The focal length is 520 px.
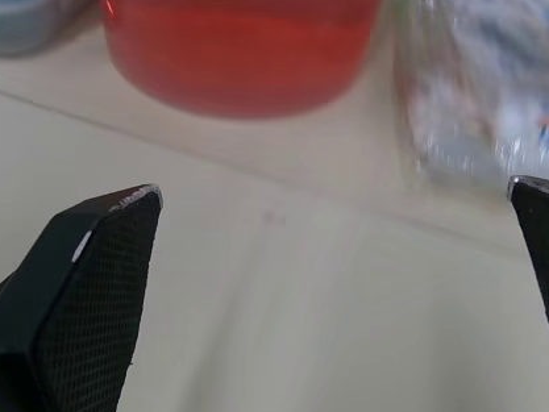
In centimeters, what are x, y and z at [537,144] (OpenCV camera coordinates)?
(11.3, -2.6, 21.5)

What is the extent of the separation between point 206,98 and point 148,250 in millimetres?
178

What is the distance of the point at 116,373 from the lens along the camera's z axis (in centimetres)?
7.9

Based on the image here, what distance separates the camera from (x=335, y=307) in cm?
19.7

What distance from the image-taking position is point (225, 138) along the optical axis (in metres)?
0.260

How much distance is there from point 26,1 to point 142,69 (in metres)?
0.077

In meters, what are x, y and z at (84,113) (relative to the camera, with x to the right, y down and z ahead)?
(-0.097, -0.047, 0.263)

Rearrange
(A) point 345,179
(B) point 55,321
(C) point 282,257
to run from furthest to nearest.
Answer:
(A) point 345,179, (C) point 282,257, (B) point 55,321

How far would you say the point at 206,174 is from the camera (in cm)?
24.2

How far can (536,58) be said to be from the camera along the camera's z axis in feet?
0.863

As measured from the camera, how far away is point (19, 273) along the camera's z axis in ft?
0.214

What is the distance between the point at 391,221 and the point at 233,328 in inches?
3.43

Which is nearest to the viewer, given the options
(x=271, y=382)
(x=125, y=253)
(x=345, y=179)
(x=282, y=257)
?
(x=125, y=253)

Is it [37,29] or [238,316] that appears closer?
[238,316]

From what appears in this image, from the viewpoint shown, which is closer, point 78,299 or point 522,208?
point 78,299

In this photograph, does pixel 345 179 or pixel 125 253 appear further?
pixel 345 179

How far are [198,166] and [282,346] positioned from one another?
9.9 cm

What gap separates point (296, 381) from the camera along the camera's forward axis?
177 millimetres

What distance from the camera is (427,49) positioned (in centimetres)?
26.4

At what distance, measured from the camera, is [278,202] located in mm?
233

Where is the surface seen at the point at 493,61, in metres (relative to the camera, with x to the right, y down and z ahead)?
(0.112, -0.074, 0.254)
